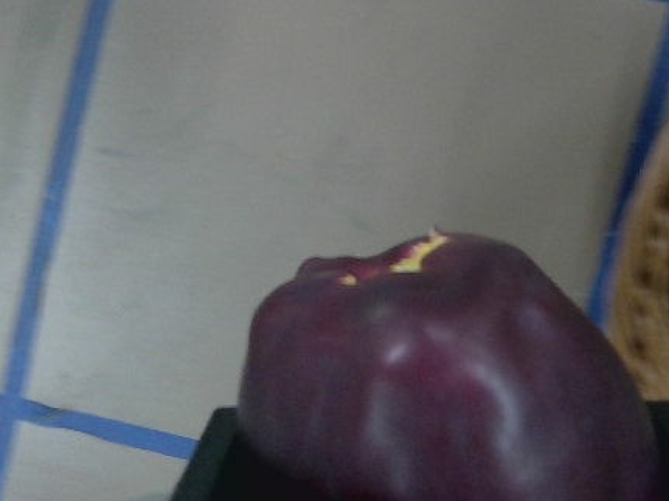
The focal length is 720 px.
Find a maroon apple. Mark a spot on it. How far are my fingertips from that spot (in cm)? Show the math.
Where the fingertips would meet: at (441, 428), depth ≈ 16.0 cm
Maroon apple: at (427, 379), depth ≈ 11.7 cm
Forward = object depth − fingertip depth = 11.7 − 16.0 = -4.3 cm
Right of the fingertips ≈ -0.5 cm
Down from the fingertips ≈ -2.4 cm
Straight-line distance = √(forward² + right² + down²) = √((-4.3)² + (-0.5)² + (-2.4)²) = 4.9 cm
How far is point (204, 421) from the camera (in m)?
0.31
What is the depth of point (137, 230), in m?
0.31
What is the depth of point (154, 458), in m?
0.32
